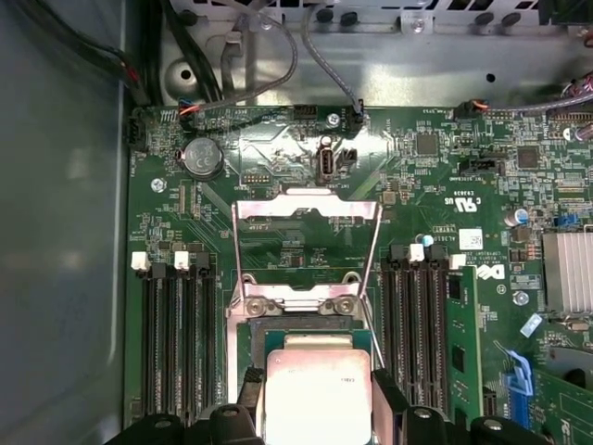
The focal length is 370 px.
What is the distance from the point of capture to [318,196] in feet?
0.47

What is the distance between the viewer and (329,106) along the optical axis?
204 millimetres

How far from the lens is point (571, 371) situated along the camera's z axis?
16.1 cm

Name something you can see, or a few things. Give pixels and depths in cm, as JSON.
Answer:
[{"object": "cpu cover", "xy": [260, 209], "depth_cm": 14.8}]

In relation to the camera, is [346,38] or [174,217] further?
[346,38]

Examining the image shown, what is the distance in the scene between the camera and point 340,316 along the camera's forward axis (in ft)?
0.62

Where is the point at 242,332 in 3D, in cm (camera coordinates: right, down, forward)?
(-2.8, 5.4, 18.9)

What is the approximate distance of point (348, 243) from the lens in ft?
0.65

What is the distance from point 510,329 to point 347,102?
15.6cm

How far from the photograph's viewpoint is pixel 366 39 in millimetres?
221

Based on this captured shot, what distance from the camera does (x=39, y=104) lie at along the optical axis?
0.13 meters

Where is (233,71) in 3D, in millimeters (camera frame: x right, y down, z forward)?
(-38, -93, 219)

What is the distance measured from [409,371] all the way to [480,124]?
141 millimetres

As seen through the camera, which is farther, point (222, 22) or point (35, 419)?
point (222, 22)

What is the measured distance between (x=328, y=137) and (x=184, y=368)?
0.459ft

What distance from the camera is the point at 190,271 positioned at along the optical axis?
18.1 centimetres

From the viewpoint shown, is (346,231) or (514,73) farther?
(514,73)

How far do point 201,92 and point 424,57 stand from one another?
136mm
